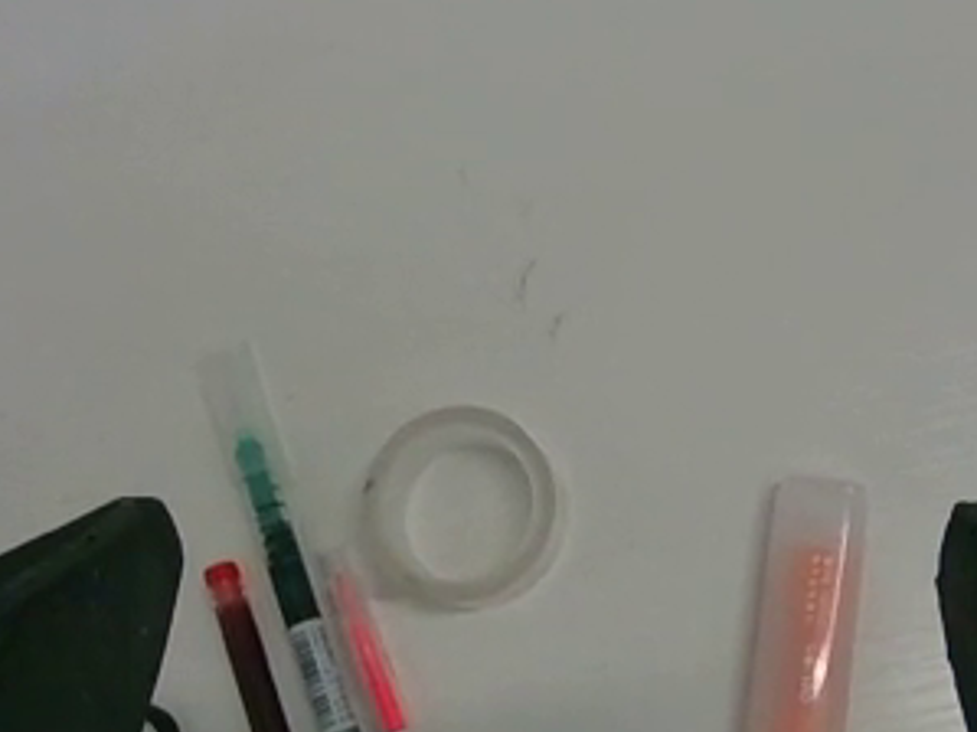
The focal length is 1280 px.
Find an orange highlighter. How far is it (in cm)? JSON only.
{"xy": [821, 514], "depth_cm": 32.1}
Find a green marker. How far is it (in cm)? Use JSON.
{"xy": [246, 419], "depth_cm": 35.5}
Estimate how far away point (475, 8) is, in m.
0.382
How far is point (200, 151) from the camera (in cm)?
38.1
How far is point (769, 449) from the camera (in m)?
0.333
